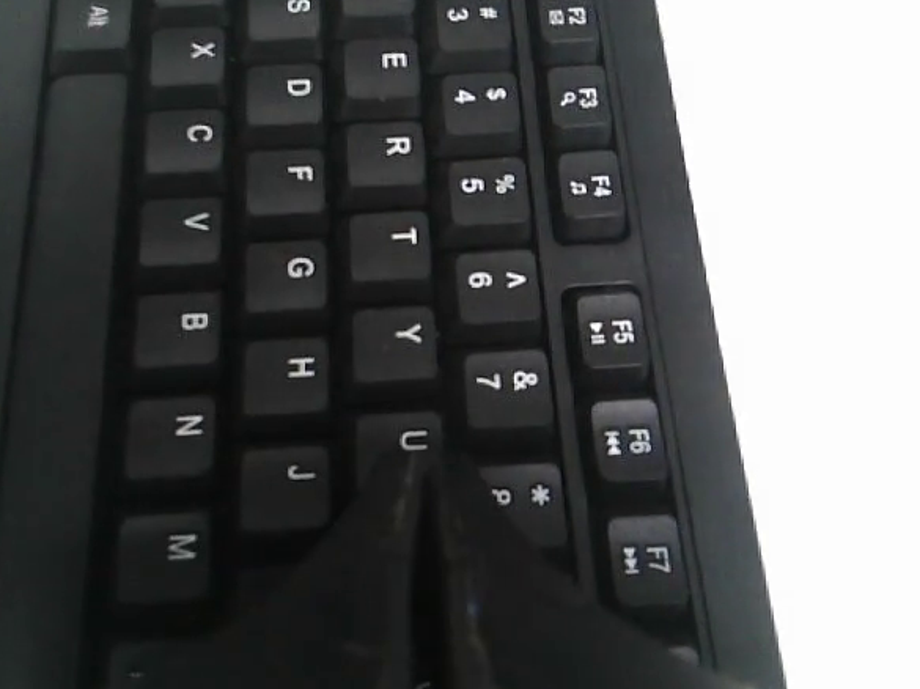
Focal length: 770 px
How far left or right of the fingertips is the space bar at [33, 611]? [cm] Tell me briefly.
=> From here, 6.1 cm left.
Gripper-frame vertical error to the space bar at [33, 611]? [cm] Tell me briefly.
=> Looks like 1.0 cm down.
